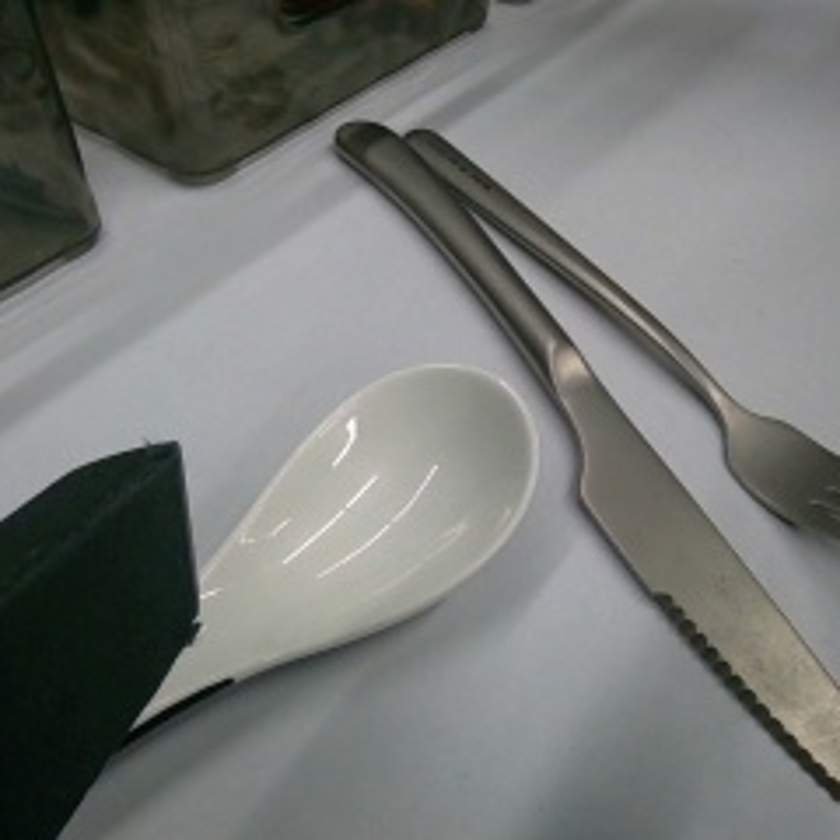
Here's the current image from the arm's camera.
The span of the white ceramic spoon along its longest direction is 8.0 centimetres.
In the depth comparison of the fork and the white ceramic spoon, the closer one is the white ceramic spoon.
The distance from the camera to the knife is 14.9 centimetres.
